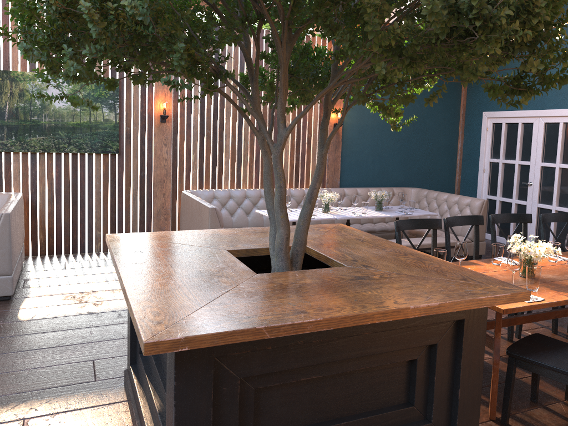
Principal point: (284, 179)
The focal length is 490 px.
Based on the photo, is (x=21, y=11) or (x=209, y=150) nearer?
(x=21, y=11)

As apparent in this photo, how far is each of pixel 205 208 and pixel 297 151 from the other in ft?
8.31

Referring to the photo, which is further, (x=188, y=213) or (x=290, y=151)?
(x=290, y=151)

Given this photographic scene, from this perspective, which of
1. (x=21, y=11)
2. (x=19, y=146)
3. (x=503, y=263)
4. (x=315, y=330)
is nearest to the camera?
(x=315, y=330)

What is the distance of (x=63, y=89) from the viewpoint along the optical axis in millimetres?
6233

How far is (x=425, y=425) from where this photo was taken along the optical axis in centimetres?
235

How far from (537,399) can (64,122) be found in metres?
5.84

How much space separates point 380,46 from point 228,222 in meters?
5.16

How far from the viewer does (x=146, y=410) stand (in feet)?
8.52

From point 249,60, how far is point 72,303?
10.7ft

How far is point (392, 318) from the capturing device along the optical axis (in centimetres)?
200

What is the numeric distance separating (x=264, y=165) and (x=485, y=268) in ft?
6.69

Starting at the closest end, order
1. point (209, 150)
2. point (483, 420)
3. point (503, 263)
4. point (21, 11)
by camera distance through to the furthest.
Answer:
point (21, 11), point (483, 420), point (503, 263), point (209, 150)

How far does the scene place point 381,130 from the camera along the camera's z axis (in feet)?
27.4

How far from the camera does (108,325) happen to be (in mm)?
4228

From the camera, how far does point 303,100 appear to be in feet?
10.6

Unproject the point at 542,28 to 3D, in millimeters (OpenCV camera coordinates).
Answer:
(921, -542, 1751)

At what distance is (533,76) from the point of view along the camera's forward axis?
220 cm

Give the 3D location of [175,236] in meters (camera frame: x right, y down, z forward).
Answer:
(-0.71, 0.37, 3.21)

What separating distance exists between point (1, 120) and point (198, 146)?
98.0 inches

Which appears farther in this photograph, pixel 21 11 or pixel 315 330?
pixel 21 11

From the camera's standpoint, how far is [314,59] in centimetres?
368

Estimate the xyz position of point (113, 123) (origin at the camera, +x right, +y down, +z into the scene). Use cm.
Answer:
(-226, -74, 652)
